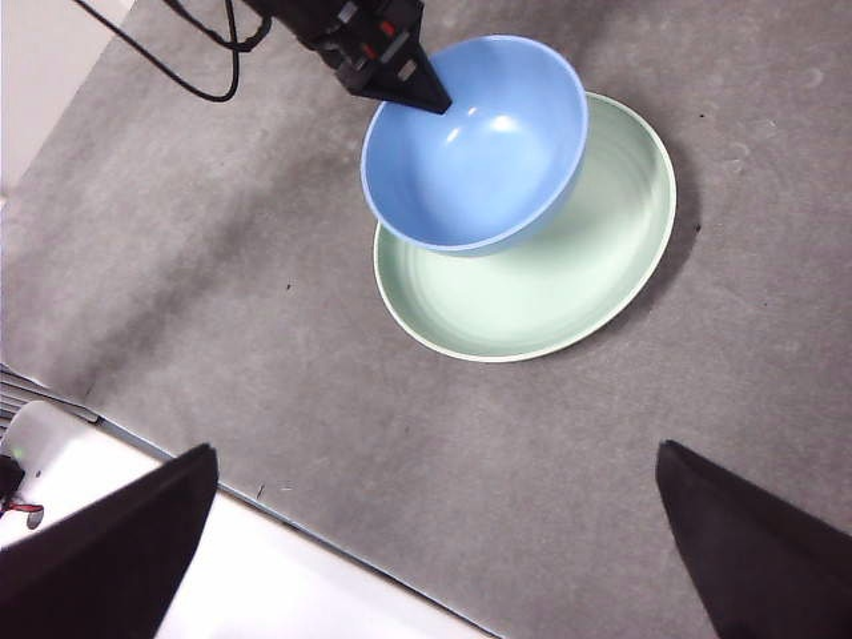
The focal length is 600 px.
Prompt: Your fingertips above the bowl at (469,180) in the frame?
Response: No.

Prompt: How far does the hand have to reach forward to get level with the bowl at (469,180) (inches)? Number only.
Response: 12.0

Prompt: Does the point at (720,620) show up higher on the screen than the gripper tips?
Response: No.

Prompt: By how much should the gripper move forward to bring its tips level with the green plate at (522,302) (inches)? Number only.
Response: 10.0

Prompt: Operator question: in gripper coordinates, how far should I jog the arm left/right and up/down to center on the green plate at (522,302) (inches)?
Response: right by 2.1; down by 2.2

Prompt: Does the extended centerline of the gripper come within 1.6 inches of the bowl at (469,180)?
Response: Yes.

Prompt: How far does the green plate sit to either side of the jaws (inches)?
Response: right by 2.1

